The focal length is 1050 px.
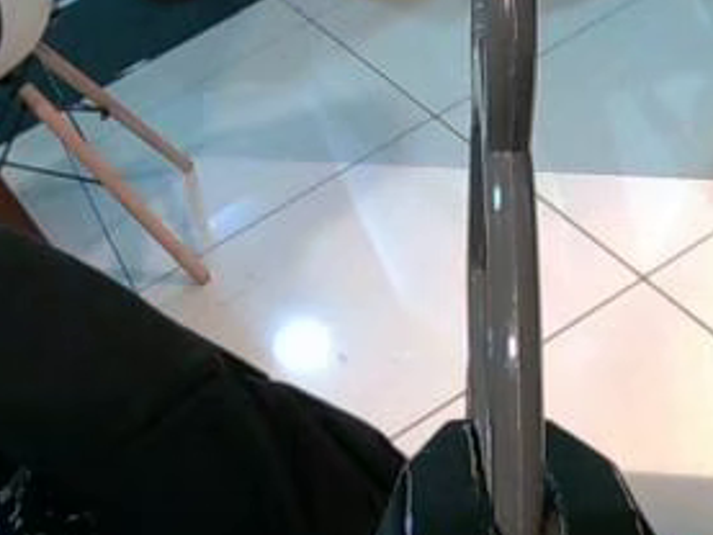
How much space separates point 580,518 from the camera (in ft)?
0.262

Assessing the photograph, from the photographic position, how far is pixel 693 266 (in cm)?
126.8

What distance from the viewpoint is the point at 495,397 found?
0.294 feet

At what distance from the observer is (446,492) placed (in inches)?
3.33
